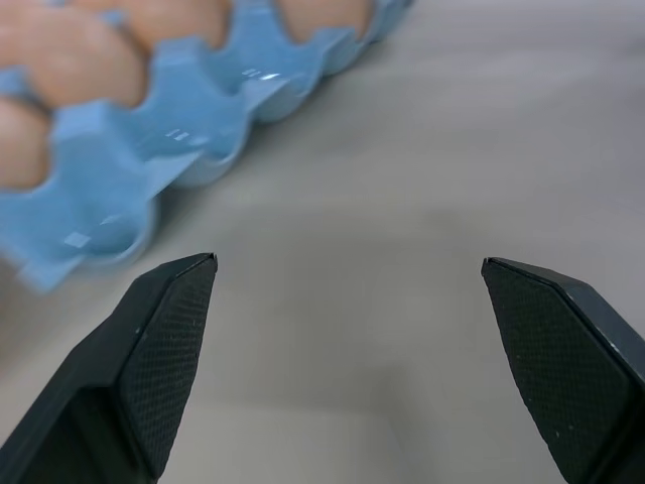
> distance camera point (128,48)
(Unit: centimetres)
around 16.2 cm
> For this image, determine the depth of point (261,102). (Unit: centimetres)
around 17.2 cm
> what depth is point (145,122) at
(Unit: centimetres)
around 15.8 cm
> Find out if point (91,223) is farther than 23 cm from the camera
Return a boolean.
false
